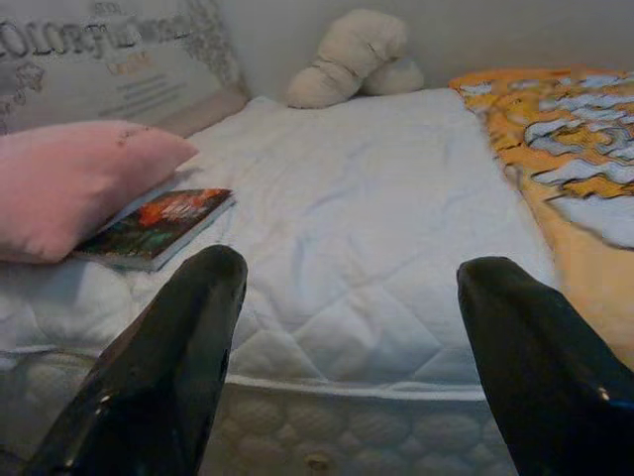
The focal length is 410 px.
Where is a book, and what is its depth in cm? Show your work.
Location: (158, 226)
Opposite edges: (104, 264), (229, 190)
Span in pixels = sqrt((229 - 104)^2 + (264 - 190)^2) = 145 px
Actual span: about 20.8 cm
Distance = focal length * actual span / span in pixels = 410 * 20.8 / 145 = 58.8 cm
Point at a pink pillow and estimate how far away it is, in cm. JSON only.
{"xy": [70, 183], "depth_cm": 54.7}
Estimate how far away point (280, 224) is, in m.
0.538
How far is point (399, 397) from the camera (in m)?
0.377
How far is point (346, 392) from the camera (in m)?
0.385
